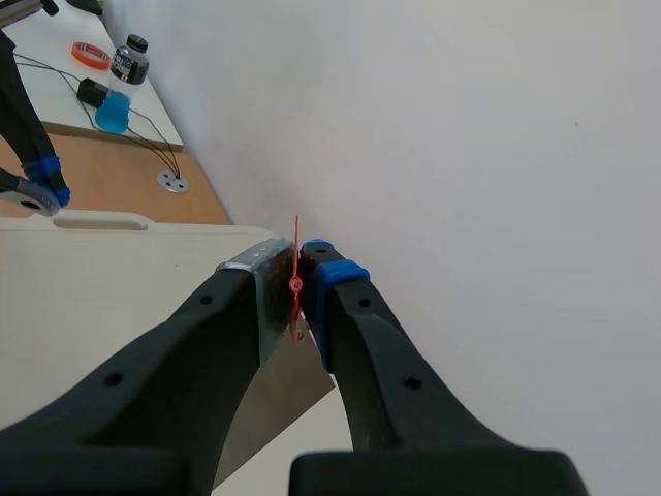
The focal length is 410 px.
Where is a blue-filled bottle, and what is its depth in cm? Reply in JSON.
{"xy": [129, 66], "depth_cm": 83.0}
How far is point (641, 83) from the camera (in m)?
0.442
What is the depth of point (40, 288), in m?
0.381
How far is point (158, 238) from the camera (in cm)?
50.6
